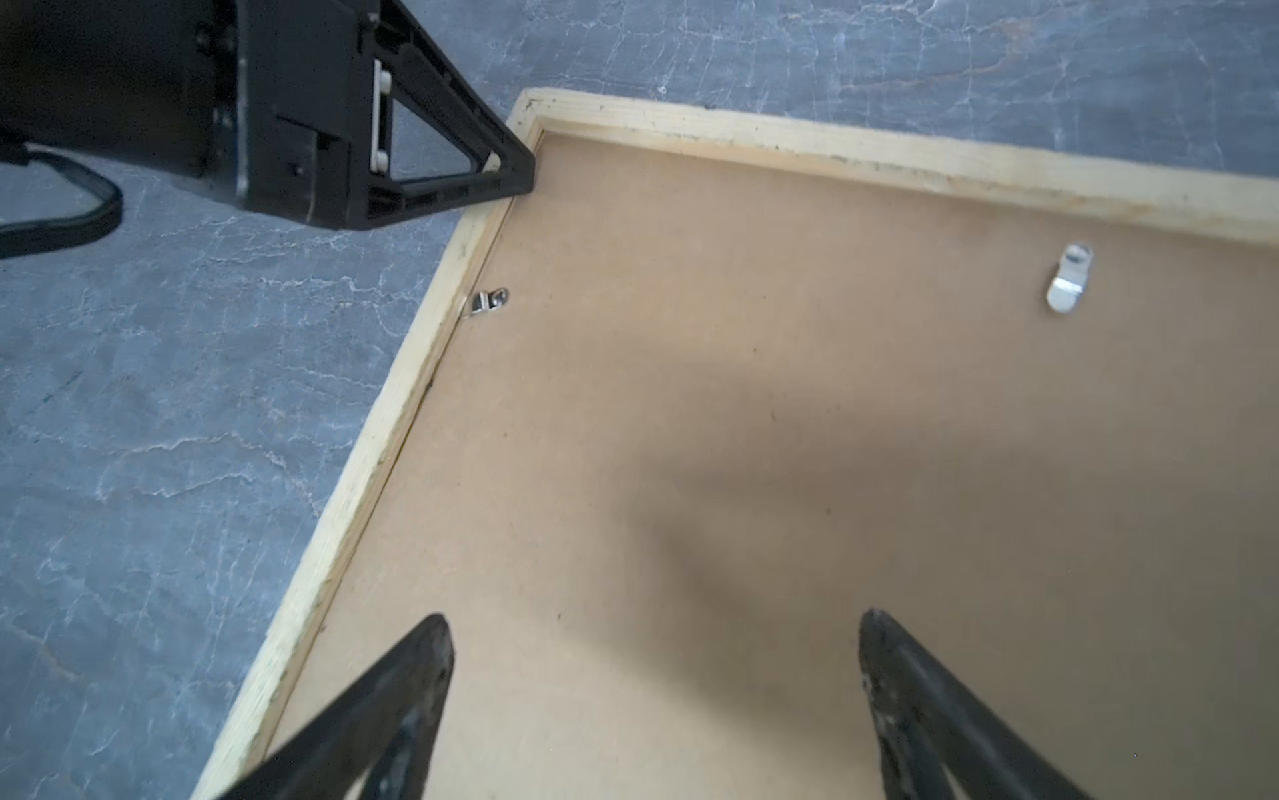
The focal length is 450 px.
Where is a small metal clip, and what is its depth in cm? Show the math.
Position in the image: (1068, 285)
Endpoints: (1057, 312), (1083, 244)
Size in pixels = sqrt((1083 - 1057)^2 + (312 - 244)^2) = 73 px
True size: about 2.3 cm
Distance from the camera = focal length * true size / size in pixels = 450 * 2.3 / 73 = 14.2 cm
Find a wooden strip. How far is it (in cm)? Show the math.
Position in the image: (983, 171)
Endpoints: (899, 187), (907, 133)
Size in pixels = sqrt((907 - 899)^2 + (187 - 133)^2) = 55 px
True size: about 1.8 cm
Distance from the camera = focal length * true size / size in pixels = 450 * 1.8 / 55 = 14.7 cm
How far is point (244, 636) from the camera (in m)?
0.18
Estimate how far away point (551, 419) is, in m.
0.17
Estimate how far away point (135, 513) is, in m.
0.21
